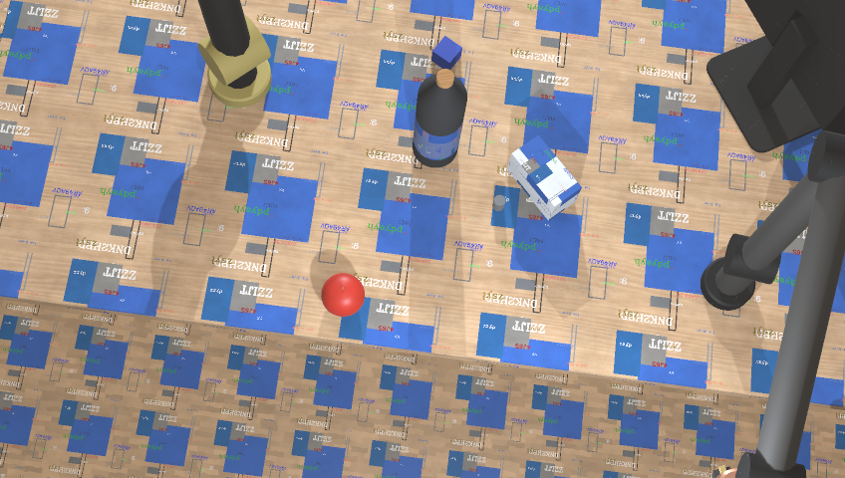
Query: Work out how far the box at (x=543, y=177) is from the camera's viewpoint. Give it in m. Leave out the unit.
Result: 2.34
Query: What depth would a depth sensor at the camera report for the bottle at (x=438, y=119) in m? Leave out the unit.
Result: 2.21
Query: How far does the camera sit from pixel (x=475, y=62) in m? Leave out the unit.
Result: 2.50
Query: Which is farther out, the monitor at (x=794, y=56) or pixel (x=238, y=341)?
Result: pixel (x=238, y=341)
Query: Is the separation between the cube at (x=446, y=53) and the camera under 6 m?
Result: yes
